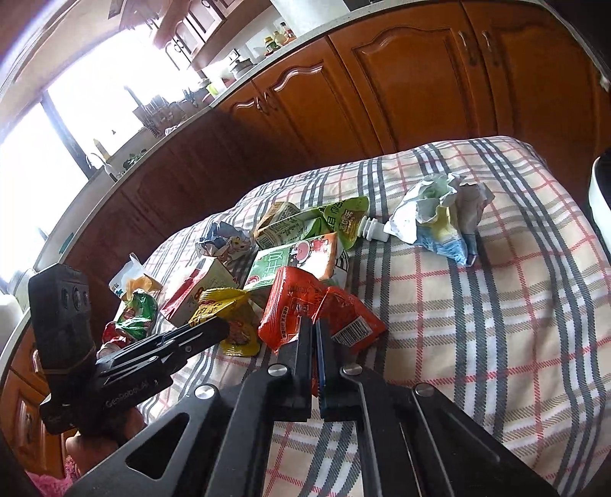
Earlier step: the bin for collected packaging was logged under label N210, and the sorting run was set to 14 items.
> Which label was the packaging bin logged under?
N210
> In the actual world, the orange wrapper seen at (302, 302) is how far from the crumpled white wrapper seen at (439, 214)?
Roughly 10.1 centimetres.
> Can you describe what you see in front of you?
My black gripper is reaching toward a pile of small boxes and crumpled wrappers on a plaid cloth. Another black gripper is on the left, with a person's hand beneath it. Brown wooden cabinets and bright windows are in the background.
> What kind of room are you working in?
A kitchen
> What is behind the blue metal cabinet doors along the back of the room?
The cabinet doors are brown wood rather than blue metal, and they're closed, so I can't see what is behind them.
